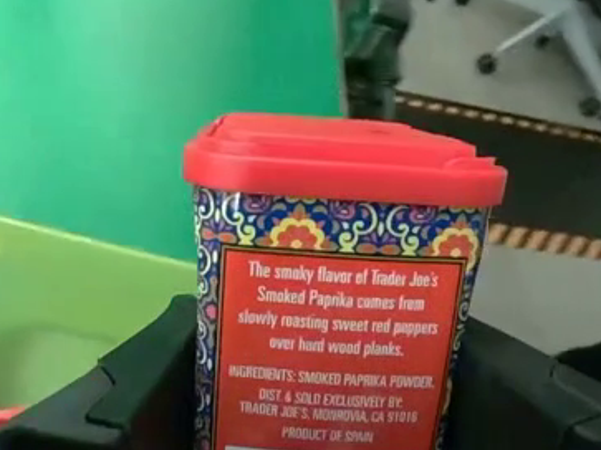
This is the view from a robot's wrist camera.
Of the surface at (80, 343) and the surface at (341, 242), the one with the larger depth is the surface at (80, 343).
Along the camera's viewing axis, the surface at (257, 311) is 0.07 metres out.
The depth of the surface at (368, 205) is 0.07 metres.
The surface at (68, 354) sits 0.21 metres from the camera.
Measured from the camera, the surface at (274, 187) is 0.07 metres away.
